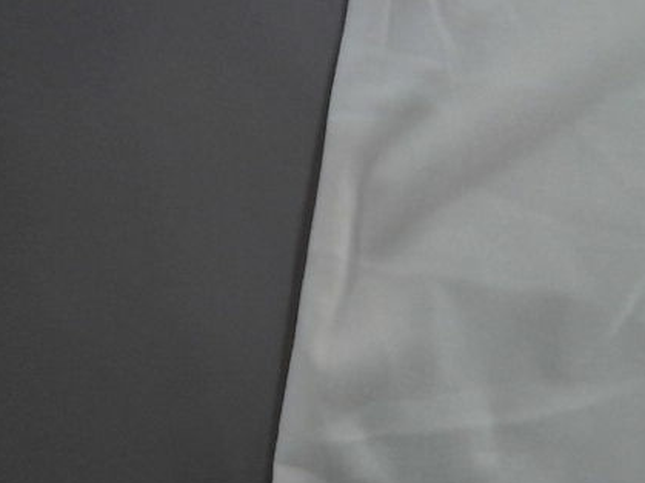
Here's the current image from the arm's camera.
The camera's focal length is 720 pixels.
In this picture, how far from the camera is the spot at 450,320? Depth: 16.3cm.
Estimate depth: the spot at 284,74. Somewhere near 16.4cm.
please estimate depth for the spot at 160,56 16.1cm.
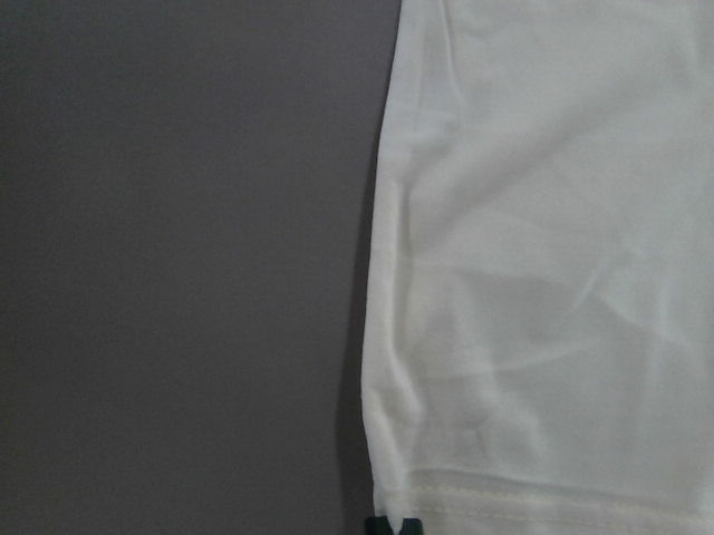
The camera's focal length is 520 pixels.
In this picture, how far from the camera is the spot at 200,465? Depth: 16.2cm.
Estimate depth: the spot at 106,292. Somewhere near 16.3cm.
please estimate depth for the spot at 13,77 16.4cm.
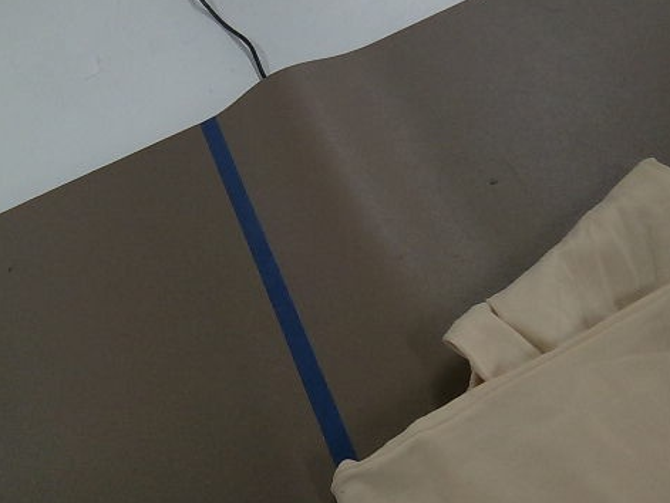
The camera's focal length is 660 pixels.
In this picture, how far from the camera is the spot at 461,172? Depth: 33.8cm.
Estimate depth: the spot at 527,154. Somewhere near 33.6cm.
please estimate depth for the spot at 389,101 36.5cm.
